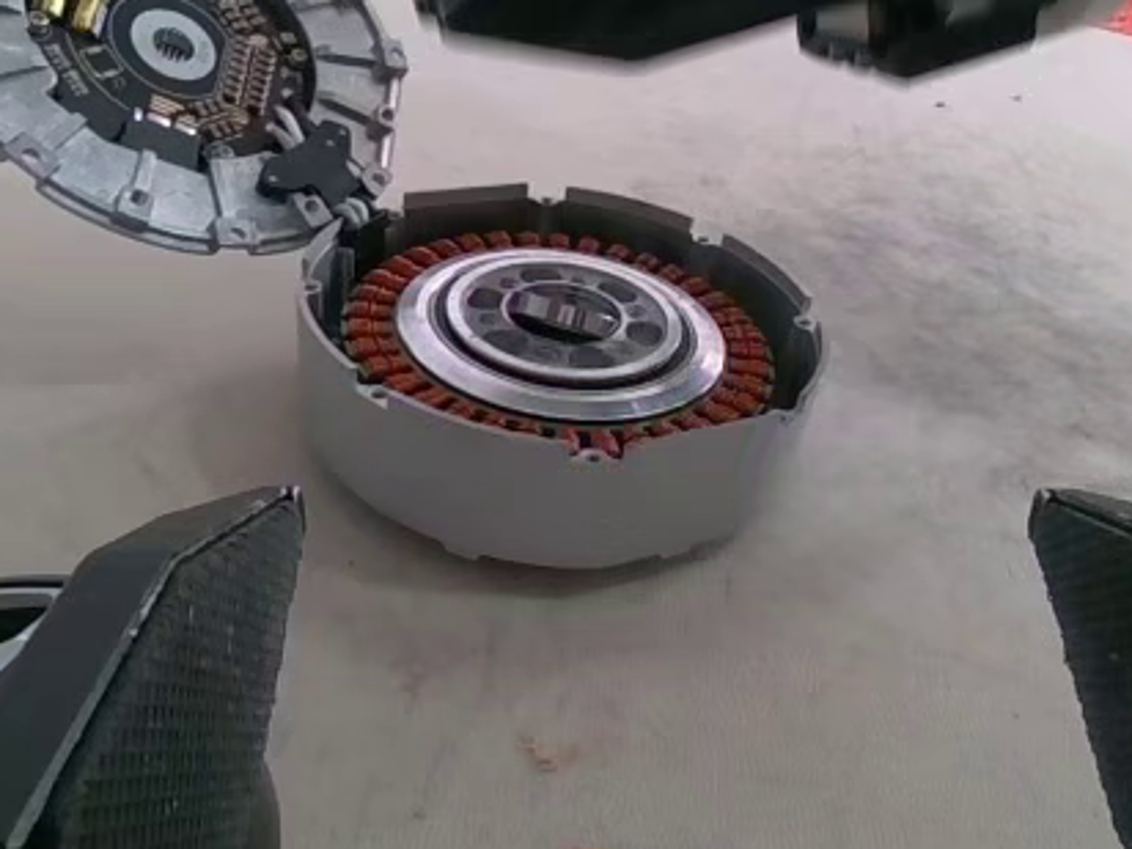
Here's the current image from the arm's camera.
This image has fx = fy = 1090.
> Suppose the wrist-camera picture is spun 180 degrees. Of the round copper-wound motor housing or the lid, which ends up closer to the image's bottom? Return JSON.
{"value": "the lid"}
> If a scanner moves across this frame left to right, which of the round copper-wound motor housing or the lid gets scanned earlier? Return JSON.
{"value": "the lid"}
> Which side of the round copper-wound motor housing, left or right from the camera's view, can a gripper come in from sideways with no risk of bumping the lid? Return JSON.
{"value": "right"}
